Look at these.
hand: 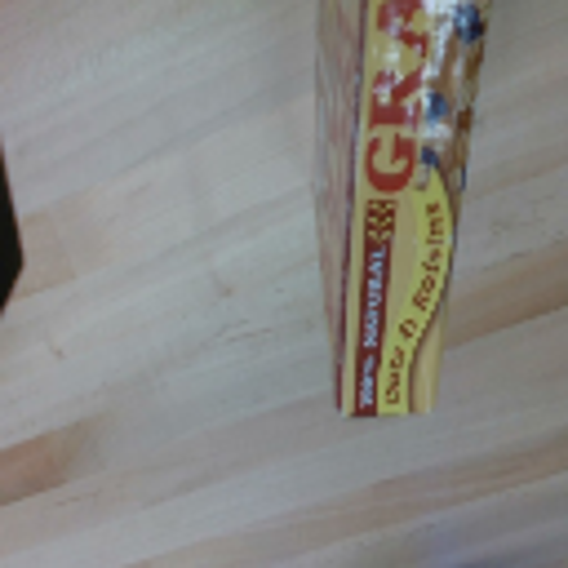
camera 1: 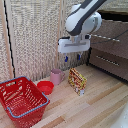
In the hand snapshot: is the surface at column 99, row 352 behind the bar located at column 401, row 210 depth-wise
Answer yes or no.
Yes.
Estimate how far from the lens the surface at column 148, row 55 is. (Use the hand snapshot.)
272mm.
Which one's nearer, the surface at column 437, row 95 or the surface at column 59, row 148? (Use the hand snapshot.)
The surface at column 437, row 95.
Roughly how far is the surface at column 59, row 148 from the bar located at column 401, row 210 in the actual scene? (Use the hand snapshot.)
199mm.
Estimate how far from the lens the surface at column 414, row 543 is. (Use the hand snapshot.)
414mm.
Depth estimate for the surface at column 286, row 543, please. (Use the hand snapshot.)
411mm.
